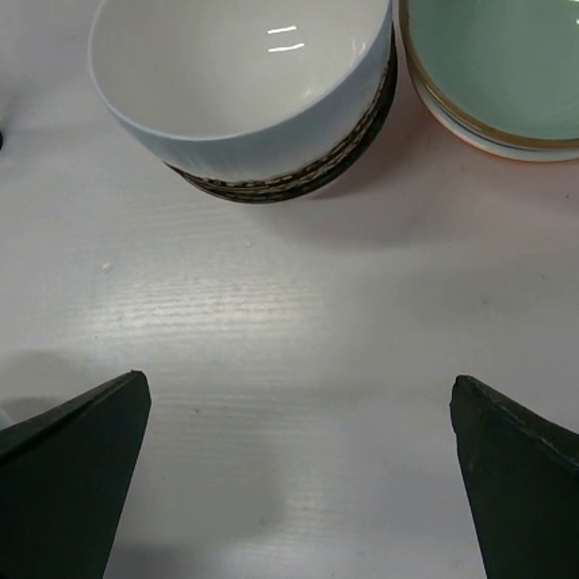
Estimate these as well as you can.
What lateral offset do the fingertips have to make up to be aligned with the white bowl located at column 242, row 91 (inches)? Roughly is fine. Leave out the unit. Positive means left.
1
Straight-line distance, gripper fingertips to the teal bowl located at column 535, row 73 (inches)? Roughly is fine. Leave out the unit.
9
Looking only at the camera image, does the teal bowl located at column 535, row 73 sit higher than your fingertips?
yes
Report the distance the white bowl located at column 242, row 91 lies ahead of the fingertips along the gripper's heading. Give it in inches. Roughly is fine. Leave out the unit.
6
